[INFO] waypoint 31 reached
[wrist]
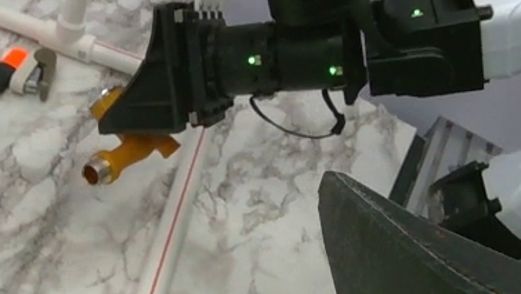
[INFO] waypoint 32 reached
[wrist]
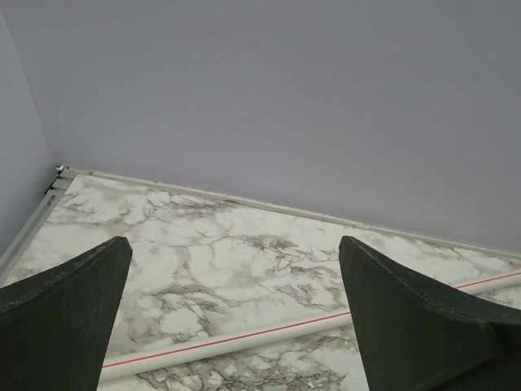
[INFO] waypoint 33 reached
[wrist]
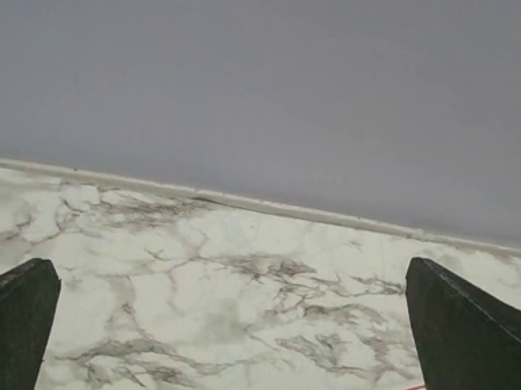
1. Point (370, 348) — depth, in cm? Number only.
54.9
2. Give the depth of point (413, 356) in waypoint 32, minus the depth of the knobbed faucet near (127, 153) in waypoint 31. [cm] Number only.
-40.4
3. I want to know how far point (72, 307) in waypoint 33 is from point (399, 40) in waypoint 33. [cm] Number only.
38.5
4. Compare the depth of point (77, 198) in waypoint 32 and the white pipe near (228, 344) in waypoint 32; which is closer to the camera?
white pipe near (228, 344) in waypoint 32
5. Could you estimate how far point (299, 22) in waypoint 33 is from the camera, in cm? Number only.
53.0
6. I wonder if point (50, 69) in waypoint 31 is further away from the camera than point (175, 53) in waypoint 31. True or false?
true
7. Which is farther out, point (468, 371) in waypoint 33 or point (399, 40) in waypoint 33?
point (399, 40) in waypoint 33
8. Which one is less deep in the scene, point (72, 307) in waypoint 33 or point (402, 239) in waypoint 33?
point (72, 307) in waypoint 33
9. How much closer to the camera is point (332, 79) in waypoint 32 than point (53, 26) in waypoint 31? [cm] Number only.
17.6
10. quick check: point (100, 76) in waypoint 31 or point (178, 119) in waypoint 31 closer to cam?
point (178, 119) in waypoint 31
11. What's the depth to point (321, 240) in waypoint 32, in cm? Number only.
62.5
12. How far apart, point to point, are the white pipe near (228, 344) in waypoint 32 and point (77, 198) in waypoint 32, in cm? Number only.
35.4
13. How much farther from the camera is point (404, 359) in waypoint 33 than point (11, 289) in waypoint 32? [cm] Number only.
46.0
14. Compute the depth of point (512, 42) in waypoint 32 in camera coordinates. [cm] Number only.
43.9
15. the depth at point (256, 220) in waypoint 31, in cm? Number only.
62.9
